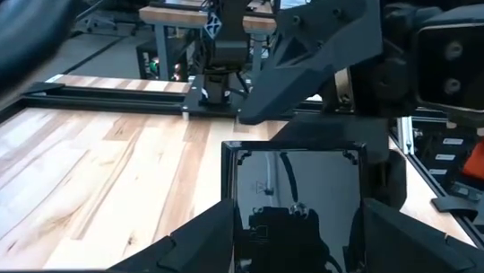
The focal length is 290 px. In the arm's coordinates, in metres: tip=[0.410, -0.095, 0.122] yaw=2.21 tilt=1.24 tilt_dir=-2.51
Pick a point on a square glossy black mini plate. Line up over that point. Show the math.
Square glossy black mini plate: pixel (297, 215)
Going straight down, the gripper lands at: (299, 214)
Error right in the picture ≈ -0.002 m
Error up in the picture ≈ -0.006 m
Picture right, in the arm's axes = (cos(yaw), sin(yaw)) = (cos(2.21), sin(2.21)) = (-0.597, 0.803)
Picture up, in the arm's axes = (-sin(yaw), cos(yaw)) = (-0.803, -0.597)
Move = error right × picture right + error up × picture up = -0.002 × (-0.597, 0.803) + (-0.006) × (-0.803, -0.597) = (0.006, 0.002) m
Goal = tip + move = (0.410, -0.095) + (0.006, 0.002) = (0.416, -0.093) m
Length of the move = √(0.006² + 0.002²) = 0.006 m
Lined up to begin with (within 0.02 m)? 0.006 < 0.02, so yes
